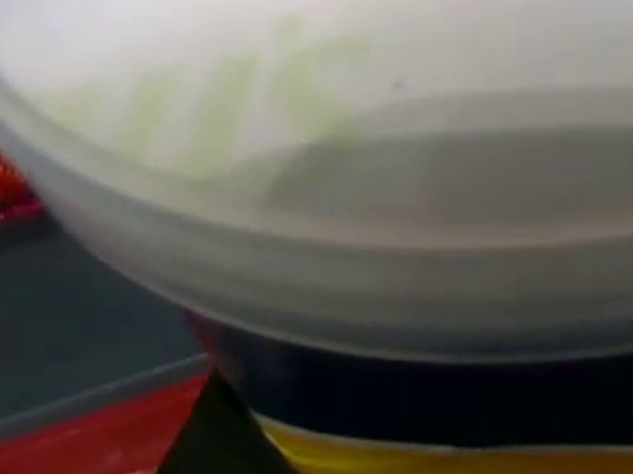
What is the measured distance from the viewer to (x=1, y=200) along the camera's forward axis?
0.481 meters

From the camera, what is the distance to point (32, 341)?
1.334ft

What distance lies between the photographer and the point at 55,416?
1.192 ft

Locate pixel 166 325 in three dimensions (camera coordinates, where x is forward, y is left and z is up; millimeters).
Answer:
(389, 72, -44)

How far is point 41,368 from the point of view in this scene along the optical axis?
390 mm

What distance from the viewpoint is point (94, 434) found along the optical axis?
357 millimetres

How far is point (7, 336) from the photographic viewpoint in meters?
0.415

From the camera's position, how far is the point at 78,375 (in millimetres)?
379

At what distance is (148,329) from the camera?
0.391 meters

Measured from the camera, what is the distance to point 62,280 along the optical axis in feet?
1.444
